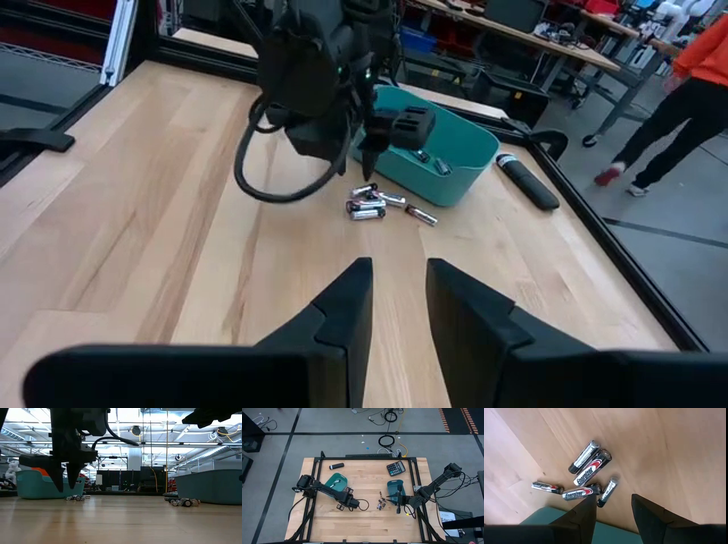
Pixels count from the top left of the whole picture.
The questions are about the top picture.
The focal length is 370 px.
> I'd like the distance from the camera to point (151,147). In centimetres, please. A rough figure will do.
The depth is 43 cm.
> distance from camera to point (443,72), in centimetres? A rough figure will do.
Around 228 cm.
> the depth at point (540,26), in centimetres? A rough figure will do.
281 cm.
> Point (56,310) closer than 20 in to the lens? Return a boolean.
true
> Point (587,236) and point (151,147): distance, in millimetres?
Straight line: 617 mm.
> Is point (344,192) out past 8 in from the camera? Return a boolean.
true
